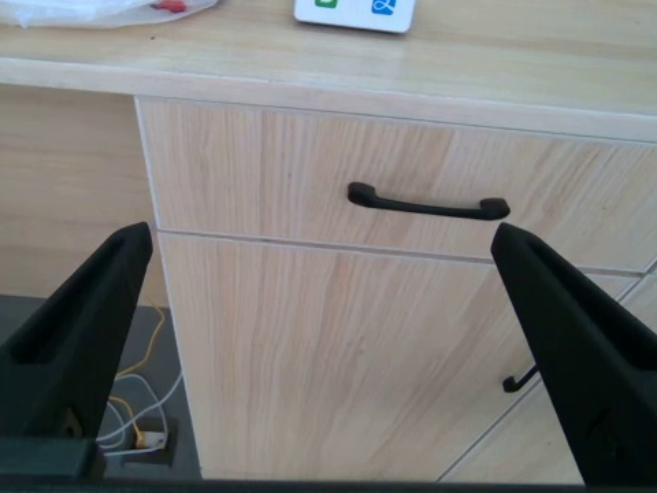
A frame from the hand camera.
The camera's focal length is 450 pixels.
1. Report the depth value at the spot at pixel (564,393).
Estimated at 10 centimetres.
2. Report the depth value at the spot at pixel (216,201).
Estimated at 35 centimetres.
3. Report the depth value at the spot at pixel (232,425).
Estimated at 67 centimetres.
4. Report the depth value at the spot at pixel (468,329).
Estimated at 49 centimetres.
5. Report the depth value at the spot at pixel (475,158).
Estimated at 33 centimetres.
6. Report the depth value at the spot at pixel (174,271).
Estimated at 41 centimetres.
